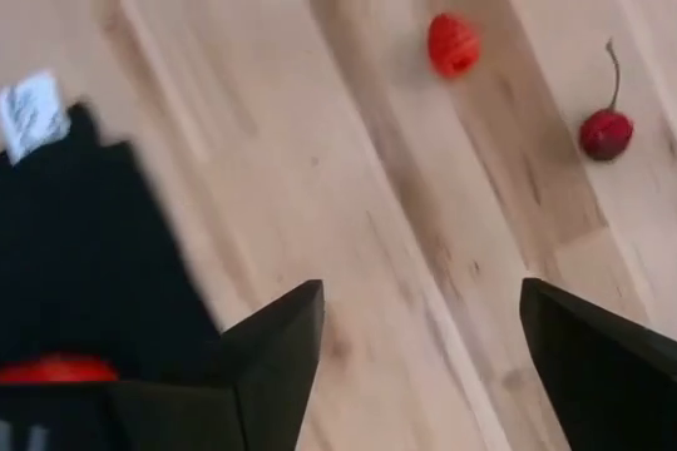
**Question:** Where should a robot be, right or left of the dark red cherry @ (606, 132), to push it away from the side edge of the picture it's nearest?
**Answer:** Right.

**Question:** Which of the small red berry @ (453, 45) or the dark red cherry @ (606, 132) does not have the other one to its right, from the camera's view?
**Answer:** The dark red cherry.

**Question:** To slide the small red berry @ (453, 45) toward the centre of the photo, which side of it should I push, left or right?
**Answer:** Right.

